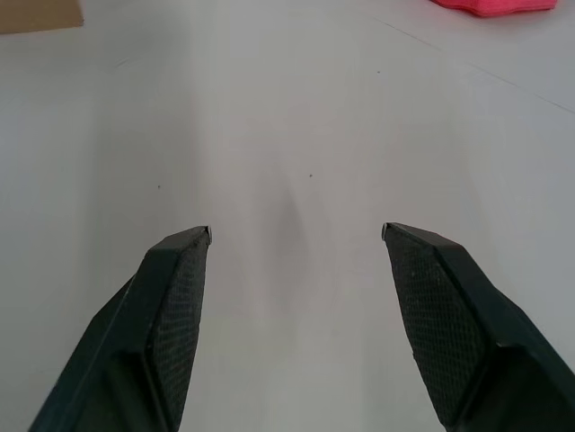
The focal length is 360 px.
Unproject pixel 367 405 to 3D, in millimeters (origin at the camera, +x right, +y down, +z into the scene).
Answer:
(28, 61, 113)

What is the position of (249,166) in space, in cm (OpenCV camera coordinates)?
(-1.6, -2.5, 17.8)

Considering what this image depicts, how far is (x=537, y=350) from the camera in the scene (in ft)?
0.182

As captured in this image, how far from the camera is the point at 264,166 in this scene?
7.06 inches

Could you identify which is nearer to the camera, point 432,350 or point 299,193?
point 432,350

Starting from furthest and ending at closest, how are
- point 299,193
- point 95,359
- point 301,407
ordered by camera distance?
point 299,193
point 301,407
point 95,359

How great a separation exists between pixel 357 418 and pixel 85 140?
17.3cm

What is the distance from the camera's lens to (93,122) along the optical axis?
184 mm

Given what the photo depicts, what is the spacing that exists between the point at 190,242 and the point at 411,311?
5.5 cm

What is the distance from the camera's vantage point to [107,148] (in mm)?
176

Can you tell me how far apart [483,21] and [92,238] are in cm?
34.2

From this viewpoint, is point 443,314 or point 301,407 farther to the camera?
point 301,407

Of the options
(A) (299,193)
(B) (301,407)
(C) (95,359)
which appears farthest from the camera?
(A) (299,193)

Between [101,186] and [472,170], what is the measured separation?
0.624 ft

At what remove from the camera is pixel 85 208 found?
156 millimetres

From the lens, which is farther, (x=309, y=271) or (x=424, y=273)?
(x=309, y=271)

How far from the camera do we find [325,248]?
15.6 cm

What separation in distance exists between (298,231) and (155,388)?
0.107 meters

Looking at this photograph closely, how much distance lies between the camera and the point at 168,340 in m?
0.064

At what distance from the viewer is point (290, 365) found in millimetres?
123

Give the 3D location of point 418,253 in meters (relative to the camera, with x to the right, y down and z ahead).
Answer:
(0.031, 0.008, 0.079)

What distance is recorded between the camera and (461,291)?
6.4cm
